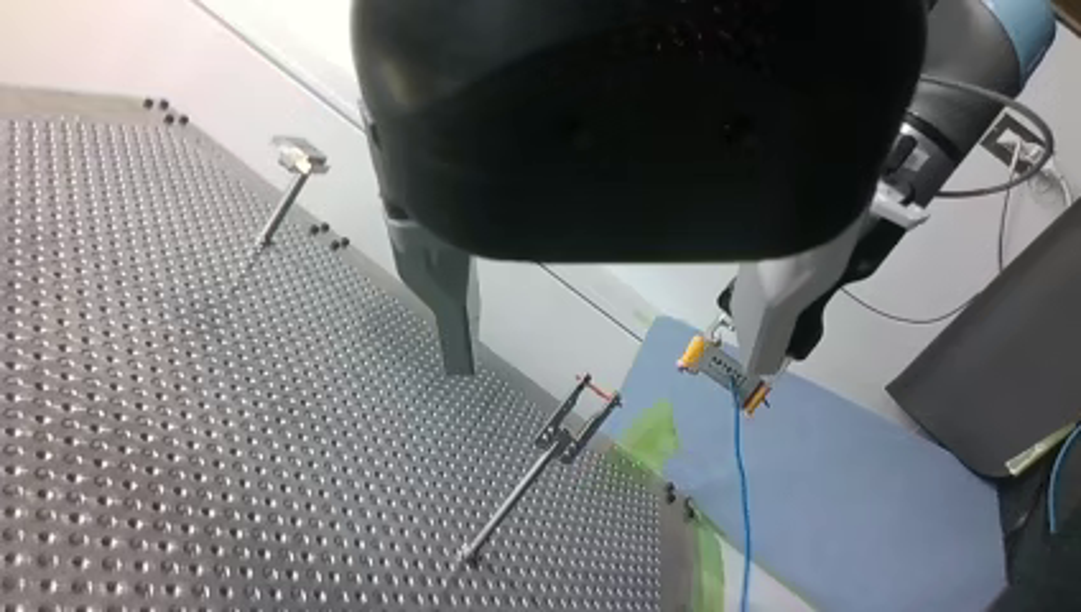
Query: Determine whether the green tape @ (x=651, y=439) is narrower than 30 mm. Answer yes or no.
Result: No.
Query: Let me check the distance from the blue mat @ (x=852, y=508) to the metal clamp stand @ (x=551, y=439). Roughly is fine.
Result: 825 mm.
